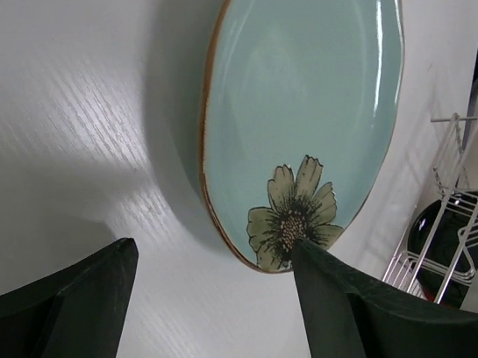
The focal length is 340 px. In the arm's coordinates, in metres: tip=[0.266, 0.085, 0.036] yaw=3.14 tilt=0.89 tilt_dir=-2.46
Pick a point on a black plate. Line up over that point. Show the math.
Black plate: at (443, 247)
Going straight down, the gripper lands at: (168, 221)
Gap right in the image ≈ 0.365 m
Gap up in the image ≈ -0.135 m
Image right, in the arm's axes = (cos(yaw), sin(yaw)) = (cos(3.14), sin(3.14)) = (-1.000, 0.002)
Image up, in the arm's axes = (-sin(yaw), cos(yaw)) = (-0.002, -1.000)
Move = gap right × image right + gap up × image up = 0.365 × (-1.000, 0.002) + (-0.135) × (-0.002, -1.000) = (-0.365, 0.136) m
Goal = tip + move = (0.266, 0.085) + (-0.365, 0.136) = (-0.099, 0.221) m
Length of the move = √((-0.365)² + 0.136²) = 0.390 m
Lined up before the move (within 0.02 m)? 0.390 ≥ 0.02, so no
